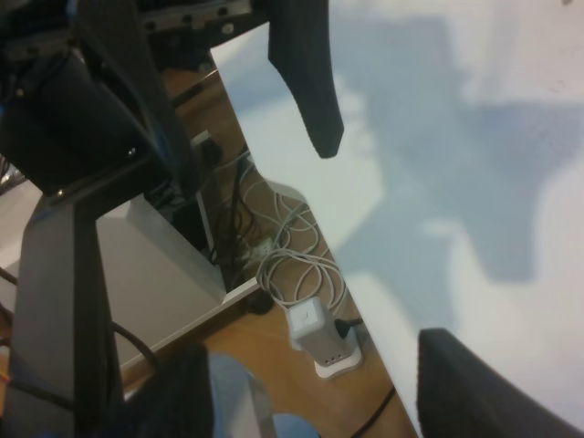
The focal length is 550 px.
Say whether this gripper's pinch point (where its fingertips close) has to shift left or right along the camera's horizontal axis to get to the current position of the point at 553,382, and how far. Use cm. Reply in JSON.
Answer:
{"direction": "right", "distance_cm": 11.2}

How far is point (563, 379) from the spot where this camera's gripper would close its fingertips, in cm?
17.7

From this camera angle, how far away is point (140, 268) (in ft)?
4.319

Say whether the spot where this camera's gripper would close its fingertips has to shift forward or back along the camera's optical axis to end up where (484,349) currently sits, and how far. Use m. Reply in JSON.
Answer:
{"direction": "forward", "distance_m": 0.150}

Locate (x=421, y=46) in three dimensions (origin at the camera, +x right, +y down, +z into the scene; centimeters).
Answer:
(9.8, -13.3, 43.1)

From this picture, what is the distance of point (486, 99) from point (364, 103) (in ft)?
0.307

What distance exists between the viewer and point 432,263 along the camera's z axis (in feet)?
1.028

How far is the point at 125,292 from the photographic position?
52.92 inches

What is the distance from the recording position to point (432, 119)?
1.242 ft

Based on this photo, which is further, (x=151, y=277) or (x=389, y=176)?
(x=151, y=277)

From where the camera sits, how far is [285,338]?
1499 mm

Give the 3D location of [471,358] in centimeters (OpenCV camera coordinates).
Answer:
(3.2, 2.5, 10.1)

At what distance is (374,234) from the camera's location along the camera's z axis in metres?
0.346

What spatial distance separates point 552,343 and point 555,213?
0.073 meters

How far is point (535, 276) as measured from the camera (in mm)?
280

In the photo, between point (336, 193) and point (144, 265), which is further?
point (144, 265)

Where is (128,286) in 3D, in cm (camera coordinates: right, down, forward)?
(-39.6, 15.8, 133.5)

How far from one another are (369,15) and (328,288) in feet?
3.568

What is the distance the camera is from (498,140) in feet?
1.118

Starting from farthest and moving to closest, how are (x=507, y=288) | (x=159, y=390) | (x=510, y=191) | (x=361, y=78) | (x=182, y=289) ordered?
(x=182, y=289) > (x=361, y=78) > (x=510, y=191) > (x=507, y=288) > (x=159, y=390)

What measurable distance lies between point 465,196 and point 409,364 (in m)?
0.106

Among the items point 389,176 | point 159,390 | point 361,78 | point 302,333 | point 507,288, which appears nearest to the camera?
point 159,390

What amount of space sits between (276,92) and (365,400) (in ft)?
3.155

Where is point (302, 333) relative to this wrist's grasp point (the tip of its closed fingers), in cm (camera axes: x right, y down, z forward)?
(1.6, 22.7, 113.5)

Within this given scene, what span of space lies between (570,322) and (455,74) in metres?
0.203

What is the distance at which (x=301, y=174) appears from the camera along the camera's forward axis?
422 millimetres

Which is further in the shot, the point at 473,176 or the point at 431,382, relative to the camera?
the point at 473,176
